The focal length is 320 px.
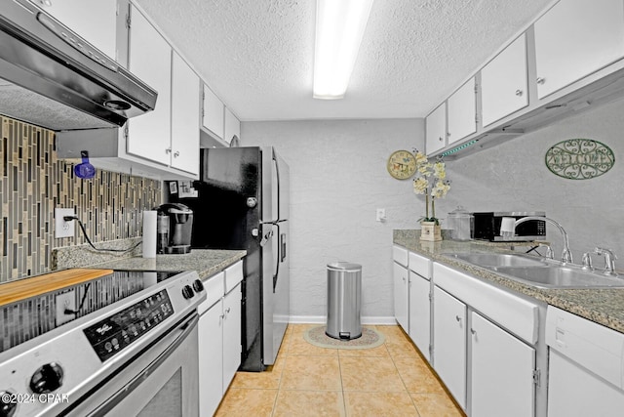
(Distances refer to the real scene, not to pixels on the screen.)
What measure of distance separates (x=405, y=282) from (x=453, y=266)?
114 cm

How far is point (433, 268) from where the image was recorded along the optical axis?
7.41ft

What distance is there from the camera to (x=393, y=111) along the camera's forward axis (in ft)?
10.7

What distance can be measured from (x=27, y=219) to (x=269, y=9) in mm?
1447

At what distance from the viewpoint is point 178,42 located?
6.35 feet

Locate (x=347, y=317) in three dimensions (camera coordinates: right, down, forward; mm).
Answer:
(330, 1011, 2992)

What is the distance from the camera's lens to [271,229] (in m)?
2.50

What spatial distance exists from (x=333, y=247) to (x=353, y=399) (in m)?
1.65

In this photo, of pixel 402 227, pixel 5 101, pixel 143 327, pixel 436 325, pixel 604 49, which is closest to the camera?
pixel 143 327

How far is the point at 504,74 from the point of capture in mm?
1947

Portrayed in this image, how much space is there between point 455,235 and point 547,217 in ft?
3.74

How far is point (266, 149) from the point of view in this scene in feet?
7.86

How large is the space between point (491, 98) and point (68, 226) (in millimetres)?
2507

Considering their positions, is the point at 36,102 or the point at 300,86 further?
the point at 300,86

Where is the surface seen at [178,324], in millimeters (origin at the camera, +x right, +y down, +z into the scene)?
(-473, 413, 1149)

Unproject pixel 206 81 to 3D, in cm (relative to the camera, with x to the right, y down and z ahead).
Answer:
(-81, -98, 249)

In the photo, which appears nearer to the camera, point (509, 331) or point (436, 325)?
point (509, 331)

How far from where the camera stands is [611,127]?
1.50m

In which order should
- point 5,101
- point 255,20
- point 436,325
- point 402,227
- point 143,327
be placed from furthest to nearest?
1. point 402,227
2. point 436,325
3. point 255,20
4. point 5,101
5. point 143,327

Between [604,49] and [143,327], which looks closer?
[143,327]

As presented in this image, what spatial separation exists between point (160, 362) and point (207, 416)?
86 cm

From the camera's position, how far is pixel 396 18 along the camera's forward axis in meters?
1.71

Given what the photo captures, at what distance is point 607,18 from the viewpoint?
1269 millimetres
